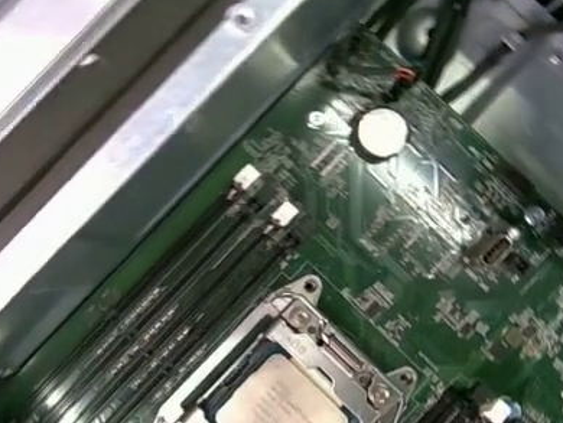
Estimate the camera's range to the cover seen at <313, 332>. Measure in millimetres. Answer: 236 mm
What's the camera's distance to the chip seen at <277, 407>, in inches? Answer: 8.9 in
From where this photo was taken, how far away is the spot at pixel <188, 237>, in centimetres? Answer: 23.3 cm
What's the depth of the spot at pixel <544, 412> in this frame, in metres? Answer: 0.248 m
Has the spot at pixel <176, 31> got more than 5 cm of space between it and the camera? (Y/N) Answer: Y
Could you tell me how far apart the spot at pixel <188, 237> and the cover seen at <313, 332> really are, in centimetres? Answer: 6.5 cm
